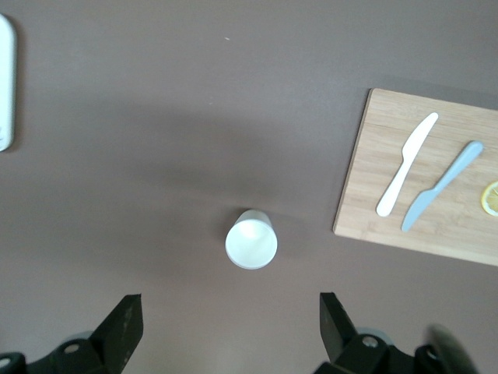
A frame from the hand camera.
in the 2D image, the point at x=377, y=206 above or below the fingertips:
Above.
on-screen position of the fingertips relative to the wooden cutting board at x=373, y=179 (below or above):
Below.
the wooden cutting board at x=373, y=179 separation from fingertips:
0.385 metres.
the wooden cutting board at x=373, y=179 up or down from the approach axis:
Up.
